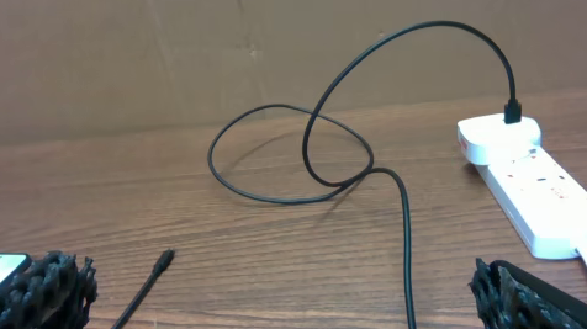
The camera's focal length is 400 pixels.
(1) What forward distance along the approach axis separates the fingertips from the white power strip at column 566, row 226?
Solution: 17.5 cm
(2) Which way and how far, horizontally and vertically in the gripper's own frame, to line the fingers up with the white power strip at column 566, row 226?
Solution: Right 20.9 cm, then down 11.9 cm
